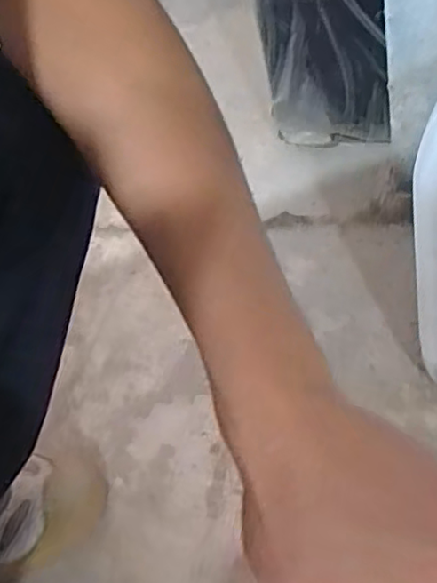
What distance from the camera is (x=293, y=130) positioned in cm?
86.3

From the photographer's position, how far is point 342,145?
33.46 inches

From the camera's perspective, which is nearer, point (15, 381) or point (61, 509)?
point (15, 381)

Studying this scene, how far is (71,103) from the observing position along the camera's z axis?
28.6cm

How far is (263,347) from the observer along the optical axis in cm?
26.2

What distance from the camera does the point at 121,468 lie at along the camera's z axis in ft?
2.05

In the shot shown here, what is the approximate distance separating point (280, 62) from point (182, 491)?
52.2cm

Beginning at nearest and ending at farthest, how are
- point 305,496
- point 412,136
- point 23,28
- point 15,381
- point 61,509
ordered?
point 305,496
point 23,28
point 15,381
point 61,509
point 412,136

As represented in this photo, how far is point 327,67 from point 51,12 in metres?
0.58

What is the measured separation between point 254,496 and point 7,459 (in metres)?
0.24

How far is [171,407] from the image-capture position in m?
0.66

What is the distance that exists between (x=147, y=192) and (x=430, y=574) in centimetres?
18.5

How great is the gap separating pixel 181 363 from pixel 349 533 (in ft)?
1.51

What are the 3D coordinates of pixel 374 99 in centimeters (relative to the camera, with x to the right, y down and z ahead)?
(20.3, -25.1, 79.5)

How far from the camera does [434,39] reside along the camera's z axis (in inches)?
22.67

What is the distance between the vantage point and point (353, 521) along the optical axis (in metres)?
0.25

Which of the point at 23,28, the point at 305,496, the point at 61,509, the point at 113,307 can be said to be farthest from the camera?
the point at 113,307

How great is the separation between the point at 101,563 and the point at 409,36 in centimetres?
53.5

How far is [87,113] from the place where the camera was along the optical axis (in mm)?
281

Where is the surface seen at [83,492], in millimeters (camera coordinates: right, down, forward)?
(-104, 159, 582)

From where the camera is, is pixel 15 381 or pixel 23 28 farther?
pixel 15 381

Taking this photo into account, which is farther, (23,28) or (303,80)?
(303,80)

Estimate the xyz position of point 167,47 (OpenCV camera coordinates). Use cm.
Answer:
(-2.3, -11.1, 28.9)
